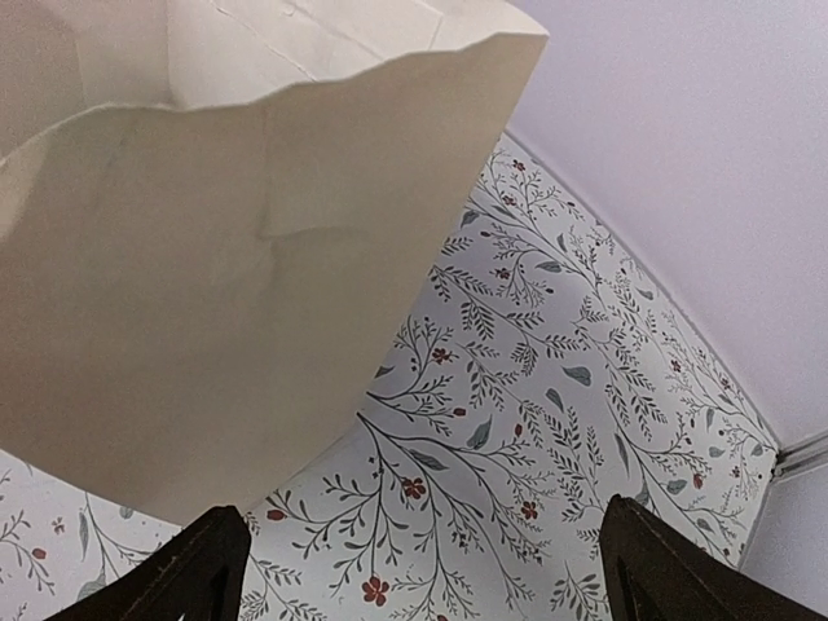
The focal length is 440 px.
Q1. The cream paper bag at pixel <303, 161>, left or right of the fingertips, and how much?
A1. 1.8 cm left

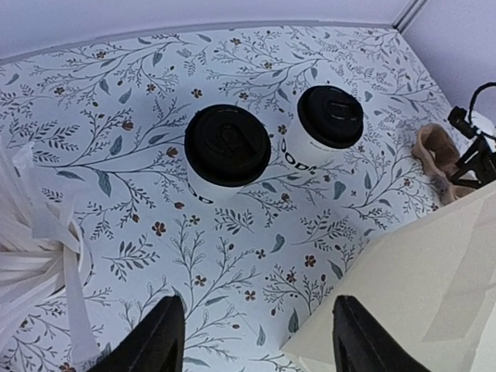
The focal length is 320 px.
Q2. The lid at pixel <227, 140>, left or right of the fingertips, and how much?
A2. 3.1 cm left

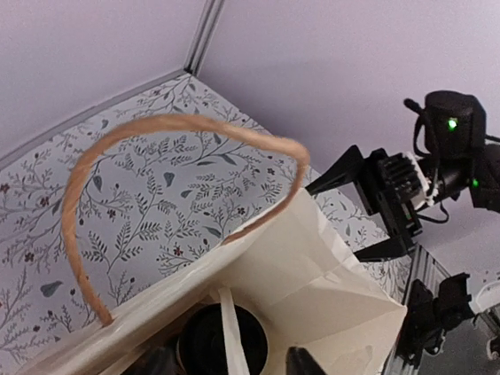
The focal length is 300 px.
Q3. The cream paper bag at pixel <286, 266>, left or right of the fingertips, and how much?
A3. 4.4 cm right

